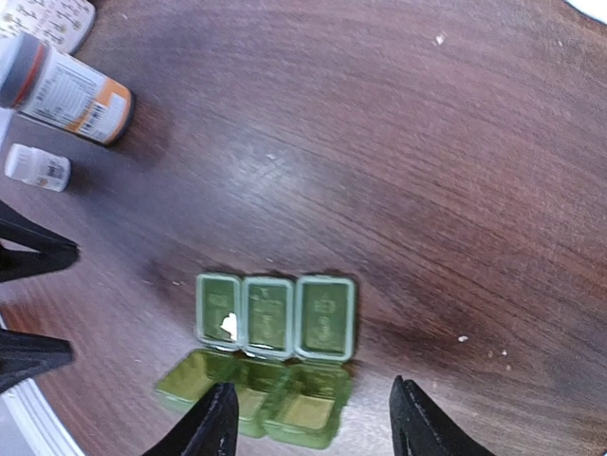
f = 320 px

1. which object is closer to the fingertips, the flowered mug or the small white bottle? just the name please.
The small white bottle
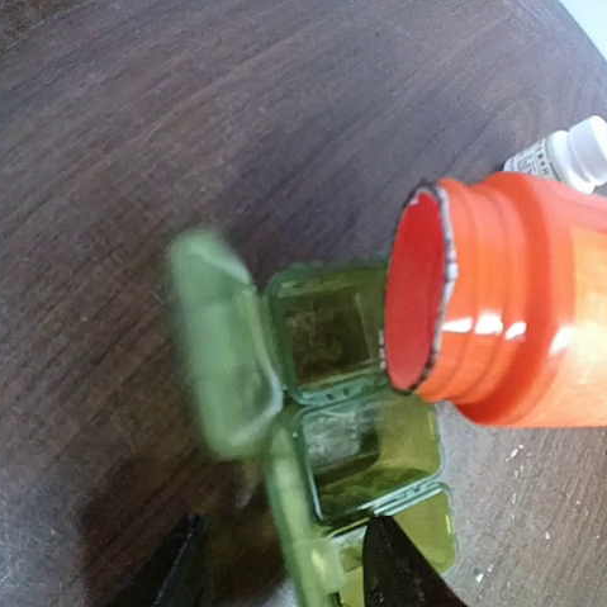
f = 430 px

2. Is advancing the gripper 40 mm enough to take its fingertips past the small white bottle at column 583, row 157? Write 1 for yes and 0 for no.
0
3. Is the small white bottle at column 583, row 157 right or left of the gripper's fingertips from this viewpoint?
Right
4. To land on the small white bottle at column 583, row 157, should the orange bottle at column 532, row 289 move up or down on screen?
Up
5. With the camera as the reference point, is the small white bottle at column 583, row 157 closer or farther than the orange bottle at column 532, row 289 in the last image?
Farther
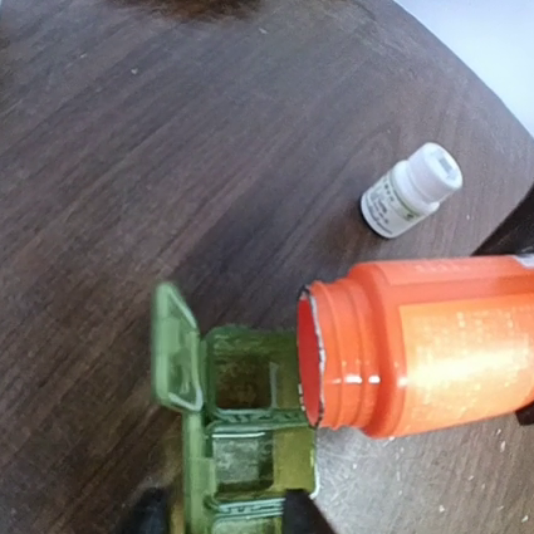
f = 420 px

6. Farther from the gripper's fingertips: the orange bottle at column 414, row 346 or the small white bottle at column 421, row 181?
The small white bottle
